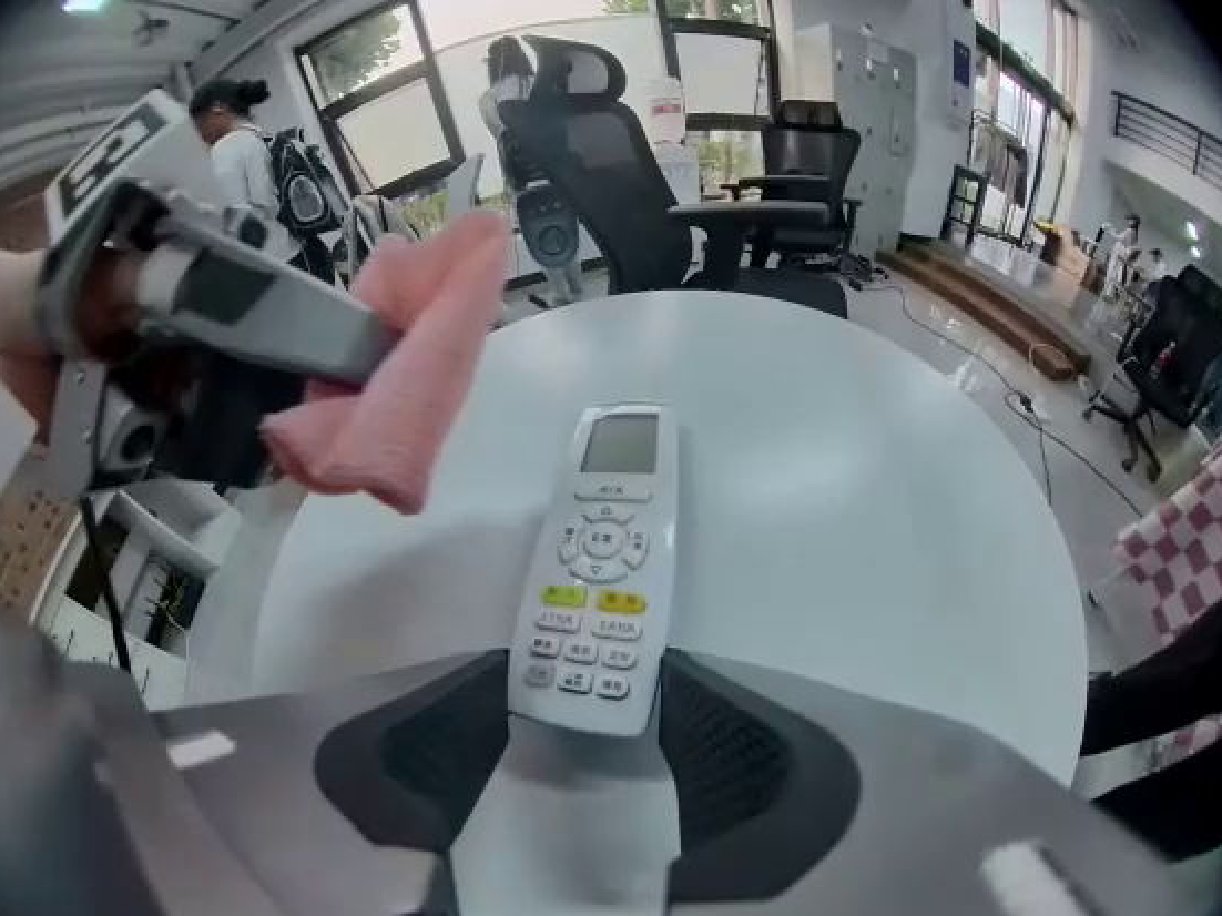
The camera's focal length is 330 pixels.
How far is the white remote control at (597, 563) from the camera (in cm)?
10.9
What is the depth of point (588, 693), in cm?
9.2
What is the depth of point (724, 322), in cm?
22.9
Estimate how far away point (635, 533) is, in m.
0.110
